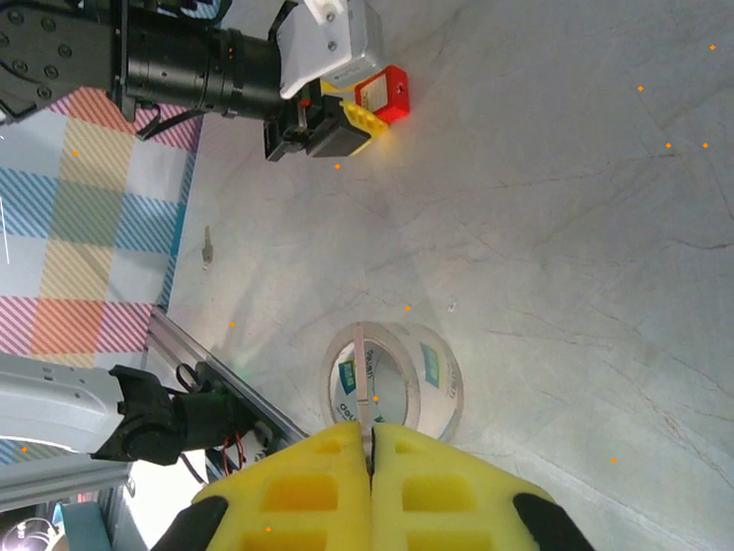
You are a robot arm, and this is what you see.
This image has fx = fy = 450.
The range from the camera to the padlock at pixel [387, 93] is 366 mm.
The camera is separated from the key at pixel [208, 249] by 626 mm.
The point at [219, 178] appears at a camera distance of 623 mm.
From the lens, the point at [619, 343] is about 247 mm away.
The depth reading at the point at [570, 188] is 275 mm.
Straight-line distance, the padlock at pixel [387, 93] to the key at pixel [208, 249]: 367 mm.
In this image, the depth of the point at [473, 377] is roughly 311 mm.
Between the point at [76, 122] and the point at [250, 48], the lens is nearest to the point at [250, 48].
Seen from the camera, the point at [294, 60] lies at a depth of 307 mm.
